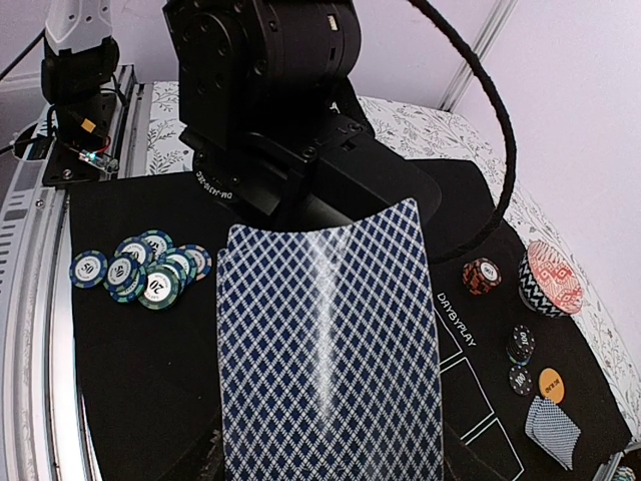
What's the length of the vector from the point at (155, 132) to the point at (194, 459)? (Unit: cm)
about 43.4 cm
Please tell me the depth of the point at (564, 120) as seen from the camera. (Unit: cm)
about 53.0 cm
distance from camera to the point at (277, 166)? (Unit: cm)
about 15.3 cm
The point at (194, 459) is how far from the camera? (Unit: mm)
about 60 mm
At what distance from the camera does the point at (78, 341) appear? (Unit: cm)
about 21.8 cm
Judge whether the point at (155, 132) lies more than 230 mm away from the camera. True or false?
true
